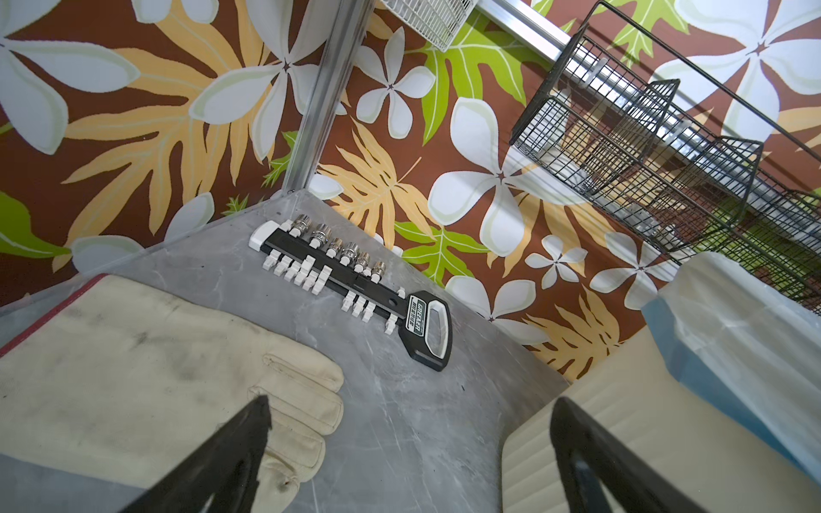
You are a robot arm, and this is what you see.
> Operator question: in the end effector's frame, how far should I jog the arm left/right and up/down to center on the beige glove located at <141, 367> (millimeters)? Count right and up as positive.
[-213, -92]
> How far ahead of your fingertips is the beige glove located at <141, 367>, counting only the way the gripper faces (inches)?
4.3
